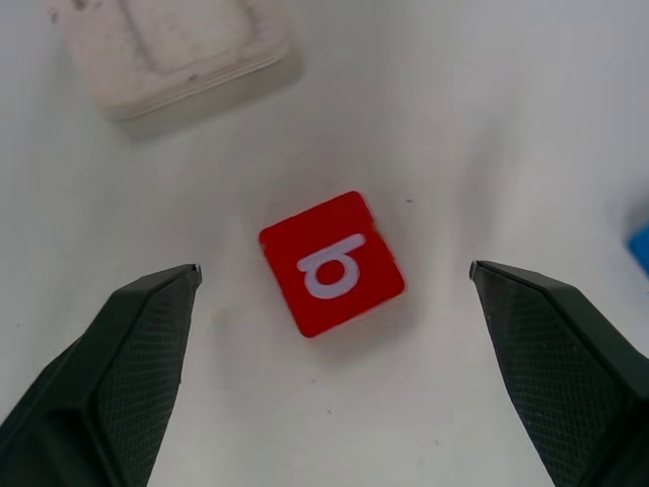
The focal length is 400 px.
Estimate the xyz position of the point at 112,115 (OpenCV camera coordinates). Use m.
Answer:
(-0.065, -0.040, 0.124)

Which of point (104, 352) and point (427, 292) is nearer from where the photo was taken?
point (104, 352)

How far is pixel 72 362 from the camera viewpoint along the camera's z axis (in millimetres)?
60

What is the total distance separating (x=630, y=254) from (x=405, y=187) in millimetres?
78

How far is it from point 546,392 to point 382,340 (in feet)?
0.181

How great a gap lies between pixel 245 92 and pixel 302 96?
19 mm

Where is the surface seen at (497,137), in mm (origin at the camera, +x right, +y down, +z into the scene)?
(63, -37, 139)

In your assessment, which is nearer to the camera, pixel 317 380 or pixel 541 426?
pixel 541 426

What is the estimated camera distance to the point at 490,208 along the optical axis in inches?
5.28

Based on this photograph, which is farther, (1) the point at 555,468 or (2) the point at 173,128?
(2) the point at 173,128

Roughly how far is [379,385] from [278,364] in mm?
31

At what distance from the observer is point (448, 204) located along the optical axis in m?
0.134

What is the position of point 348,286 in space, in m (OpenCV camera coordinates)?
(0.008, 0.012, 0.110)

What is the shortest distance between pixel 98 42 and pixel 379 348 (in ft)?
0.413

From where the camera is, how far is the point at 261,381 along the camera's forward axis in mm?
117

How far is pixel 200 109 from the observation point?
0.132 metres

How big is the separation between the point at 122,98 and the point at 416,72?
98mm

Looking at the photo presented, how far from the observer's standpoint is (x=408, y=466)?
0.388 ft

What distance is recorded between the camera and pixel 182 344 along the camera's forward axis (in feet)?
0.293

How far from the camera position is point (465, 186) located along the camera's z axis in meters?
0.135

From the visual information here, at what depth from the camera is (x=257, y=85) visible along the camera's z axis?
0.136 m
